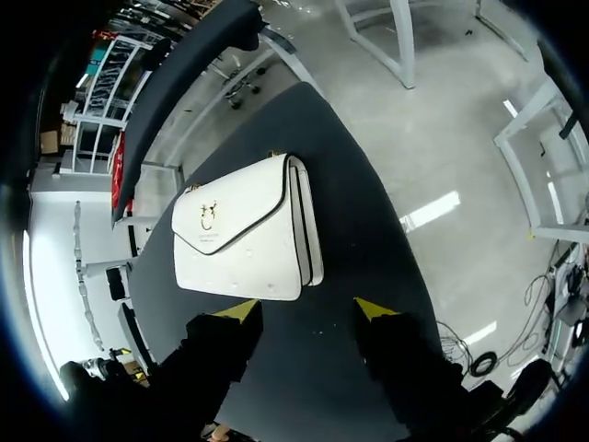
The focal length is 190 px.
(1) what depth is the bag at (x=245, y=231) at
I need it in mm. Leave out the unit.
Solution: 170
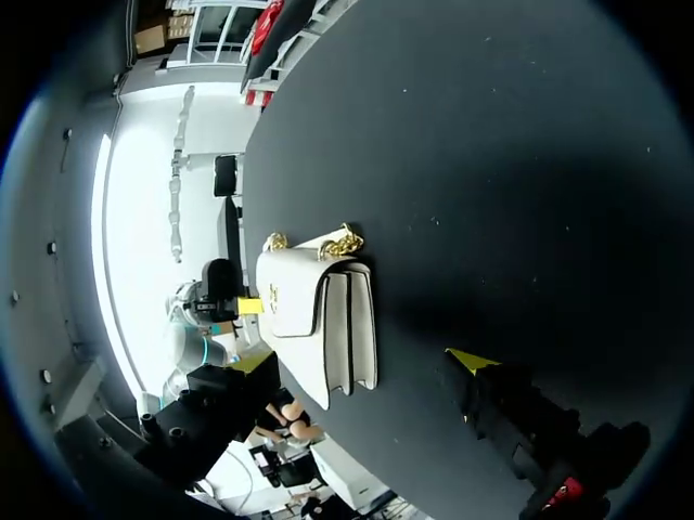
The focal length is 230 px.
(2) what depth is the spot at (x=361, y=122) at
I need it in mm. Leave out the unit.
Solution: 174
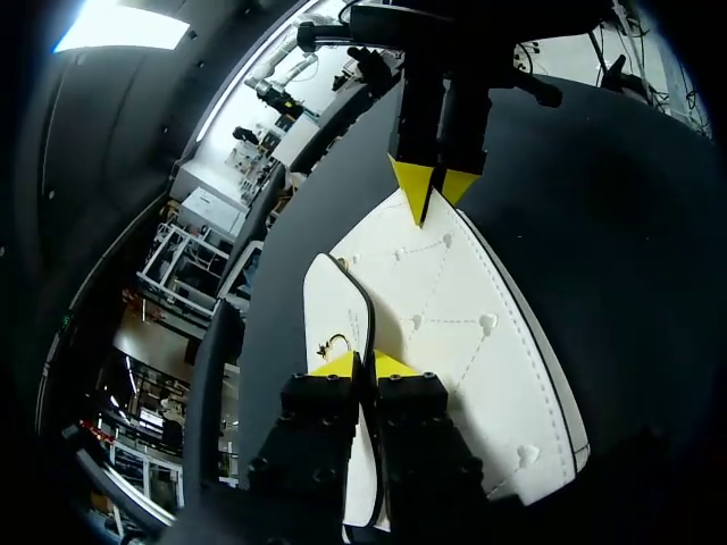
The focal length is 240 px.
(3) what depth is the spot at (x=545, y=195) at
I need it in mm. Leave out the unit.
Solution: 127
